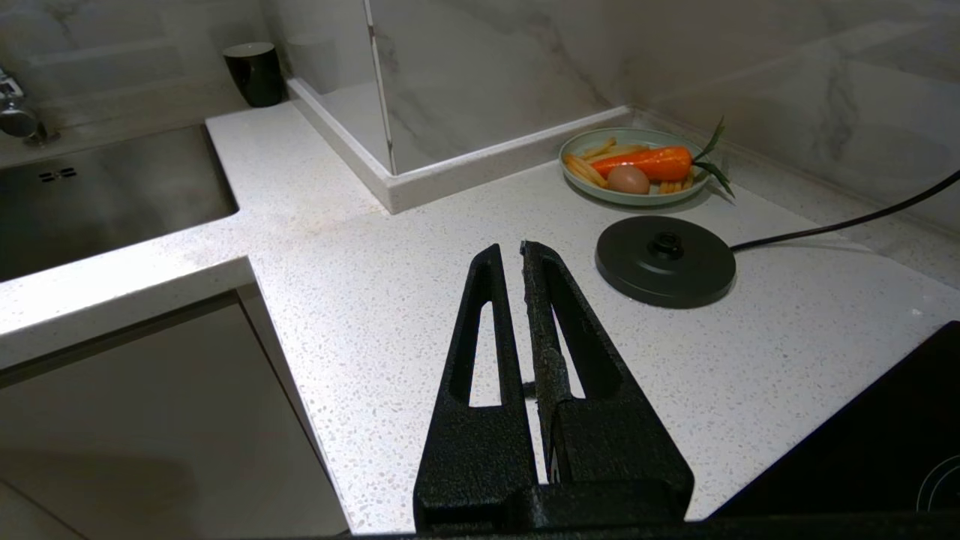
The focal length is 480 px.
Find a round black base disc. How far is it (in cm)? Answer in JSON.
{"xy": [664, 259], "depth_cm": 47.3}
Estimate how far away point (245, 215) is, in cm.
59.3
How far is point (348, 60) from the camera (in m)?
0.558
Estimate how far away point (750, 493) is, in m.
0.307
